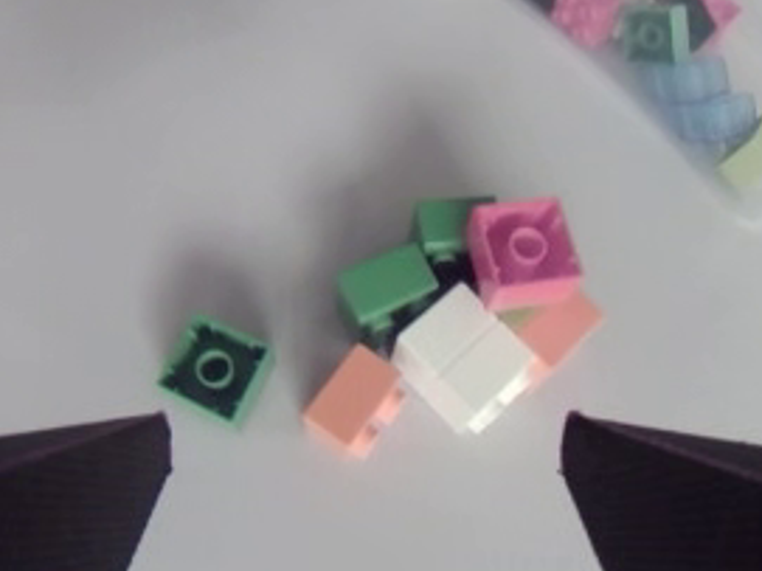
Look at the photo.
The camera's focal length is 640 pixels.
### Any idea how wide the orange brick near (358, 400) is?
1 inch

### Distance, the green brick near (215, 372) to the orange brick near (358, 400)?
2 inches

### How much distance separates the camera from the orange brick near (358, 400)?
8 inches

